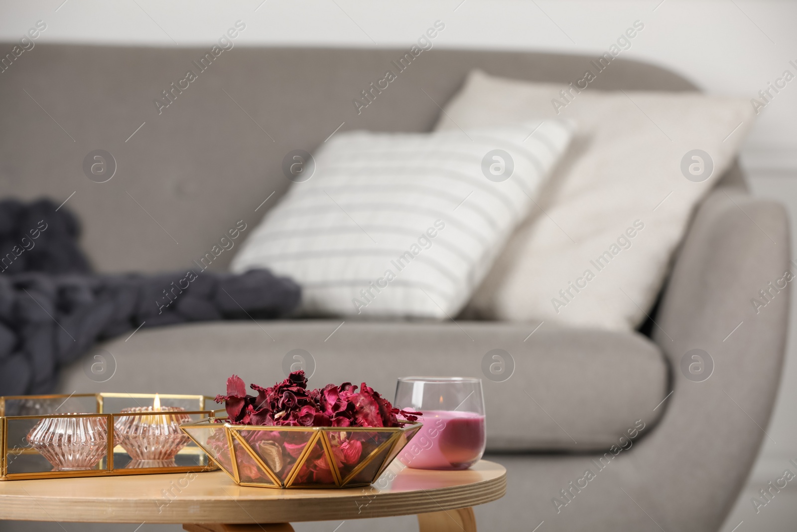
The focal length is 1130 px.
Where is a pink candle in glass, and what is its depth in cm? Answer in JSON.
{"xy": [446, 441], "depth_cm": 107.7}
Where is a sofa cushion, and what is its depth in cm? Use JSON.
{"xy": [380, 353], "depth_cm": 156.3}
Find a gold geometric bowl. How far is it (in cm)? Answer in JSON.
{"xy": [300, 452], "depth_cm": 93.9}
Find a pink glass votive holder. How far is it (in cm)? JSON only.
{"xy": [70, 441], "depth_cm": 101.2}
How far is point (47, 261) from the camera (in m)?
2.113
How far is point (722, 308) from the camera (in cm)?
160.4
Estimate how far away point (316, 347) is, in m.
1.575
